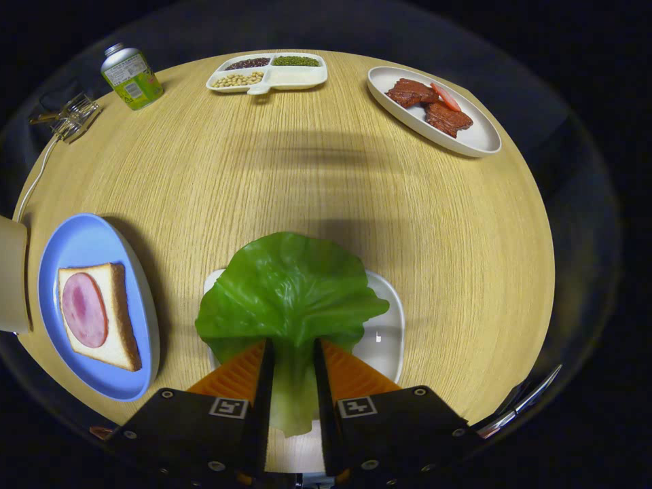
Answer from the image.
[INFO] camera depth of the white oval plate: 202 mm
[INFO] white tray pixel: <387, 326>
[INFO] dist pixel <165, 167> to the round wooden table @ <289, 176>: 133 mm
